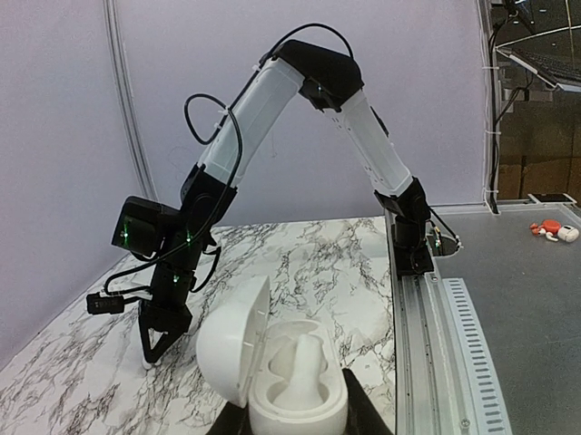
The spot at (441, 269) lies at roughly 50.8 cm from the camera.
The distance between the lens and the spot at (238, 62) is 71.7 cm.
The scene depth at the spot at (369, 259) is 57.8 cm.
Comparing how far the spot at (321, 193) and the spot at (399, 373) are from the camera, the nearer is the spot at (399, 373).
The direct distance between the spot at (399, 373) and the spot at (369, 259) works out to 27.4 cm.
The range from the camera to the spot at (103, 156) is 75.1 cm.
Looking through the camera, the spot at (177, 52) is about 73.6 cm away.
Between the spot at (177, 52) and the spot at (441, 269), the distance is 86.1 cm.
